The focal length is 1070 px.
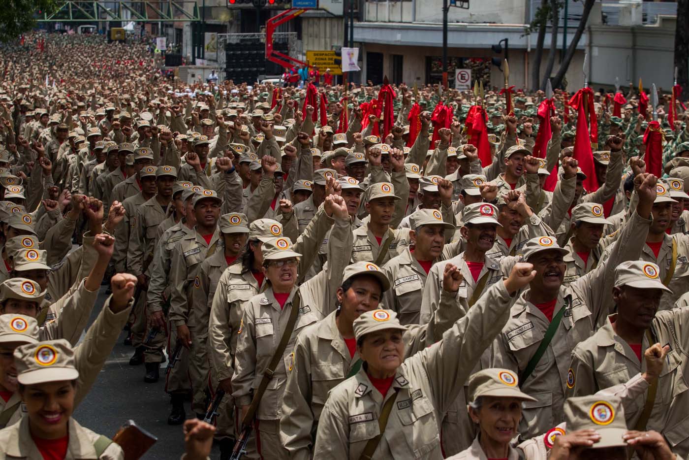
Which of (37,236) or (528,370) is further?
(37,236)

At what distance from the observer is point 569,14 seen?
43.1 m

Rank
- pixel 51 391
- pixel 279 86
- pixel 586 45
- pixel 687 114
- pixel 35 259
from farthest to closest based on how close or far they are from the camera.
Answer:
1. pixel 586 45
2. pixel 279 86
3. pixel 687 114
4. pixel 35 259
5. pixel 51 391

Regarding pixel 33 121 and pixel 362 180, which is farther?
pixel 33 121

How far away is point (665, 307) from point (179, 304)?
13.2 ft

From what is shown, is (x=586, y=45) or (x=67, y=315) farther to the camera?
(x=586, y=45)

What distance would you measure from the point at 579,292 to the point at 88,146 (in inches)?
496

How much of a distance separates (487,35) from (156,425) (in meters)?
37.3

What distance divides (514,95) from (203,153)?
13.6 metres

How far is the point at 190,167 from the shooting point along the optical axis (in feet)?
42.9

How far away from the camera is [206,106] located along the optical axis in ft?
76.5

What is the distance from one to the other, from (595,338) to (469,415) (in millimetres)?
1197

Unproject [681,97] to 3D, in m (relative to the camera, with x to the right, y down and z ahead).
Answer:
(8.55, -3.35, 27.20)

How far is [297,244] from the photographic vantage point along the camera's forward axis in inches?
316

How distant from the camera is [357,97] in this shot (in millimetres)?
26547

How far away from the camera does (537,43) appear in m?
37.3

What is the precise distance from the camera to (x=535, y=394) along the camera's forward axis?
6.27m

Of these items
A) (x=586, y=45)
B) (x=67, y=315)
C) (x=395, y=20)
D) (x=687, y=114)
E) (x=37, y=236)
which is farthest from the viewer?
(x=395, y=20)

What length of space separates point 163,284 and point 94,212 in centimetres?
261

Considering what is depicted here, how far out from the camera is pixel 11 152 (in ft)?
58.8

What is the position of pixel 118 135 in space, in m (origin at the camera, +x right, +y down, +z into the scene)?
(-3.65, -1.53, 17.31)

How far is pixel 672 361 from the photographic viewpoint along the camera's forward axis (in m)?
5.66

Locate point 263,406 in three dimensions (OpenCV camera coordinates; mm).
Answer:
(-529, 1145, 6969)
